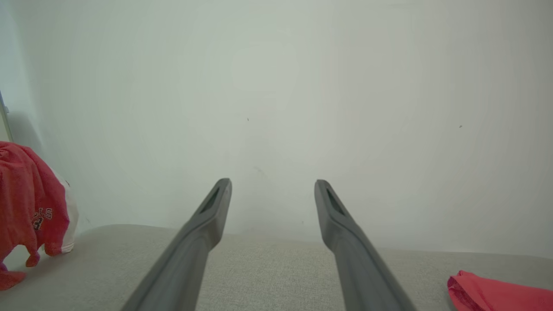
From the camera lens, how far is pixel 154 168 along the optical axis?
0.786m

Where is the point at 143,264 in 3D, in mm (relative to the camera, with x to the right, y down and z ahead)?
(-229, 190, 361)

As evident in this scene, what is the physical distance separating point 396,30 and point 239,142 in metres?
0.511

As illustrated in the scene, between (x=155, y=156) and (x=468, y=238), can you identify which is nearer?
(x=468, y=238)

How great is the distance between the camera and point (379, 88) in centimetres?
53.7

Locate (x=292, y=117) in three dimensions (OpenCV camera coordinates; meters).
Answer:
(0.049, -0.110, 0.611)

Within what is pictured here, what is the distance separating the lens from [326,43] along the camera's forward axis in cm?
54.5

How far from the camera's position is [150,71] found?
0.695 m

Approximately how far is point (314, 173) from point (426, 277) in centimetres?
36.8

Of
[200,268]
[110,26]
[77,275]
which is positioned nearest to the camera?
[200,268]

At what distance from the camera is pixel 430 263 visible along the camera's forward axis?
337 millimetres

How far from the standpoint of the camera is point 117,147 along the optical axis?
81.2 cm

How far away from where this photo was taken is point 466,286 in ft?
0.772

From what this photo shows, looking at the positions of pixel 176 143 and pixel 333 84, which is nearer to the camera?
pixel 333 84

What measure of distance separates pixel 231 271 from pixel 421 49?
62.7 centimetres

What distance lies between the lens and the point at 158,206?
2.714 ft

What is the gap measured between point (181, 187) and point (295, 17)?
0.663m
